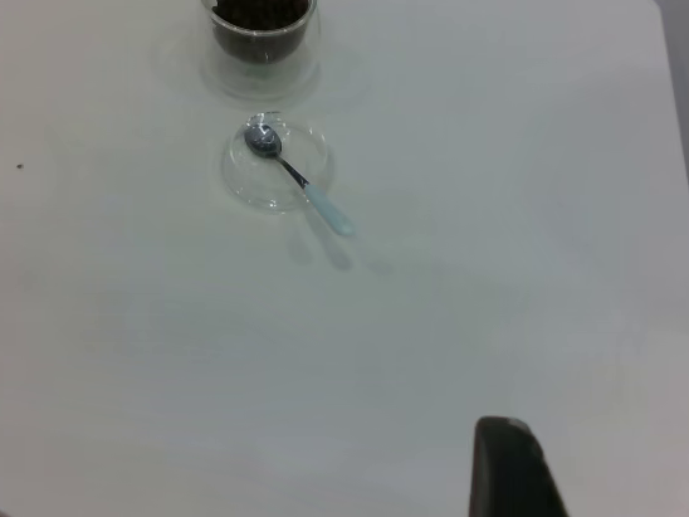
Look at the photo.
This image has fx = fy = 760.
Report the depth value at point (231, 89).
61.1 centimeters.

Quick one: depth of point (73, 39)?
61.8 centimeters.

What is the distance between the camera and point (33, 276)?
50.3 centimeters.

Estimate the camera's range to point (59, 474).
43.9 centimeters.

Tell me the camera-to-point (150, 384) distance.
47.4 centimeters.

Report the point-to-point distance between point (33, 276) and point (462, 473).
30.4 centimeters.

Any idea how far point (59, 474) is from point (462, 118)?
39.6 centimeters.

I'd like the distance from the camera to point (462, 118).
62.2 centimeters.

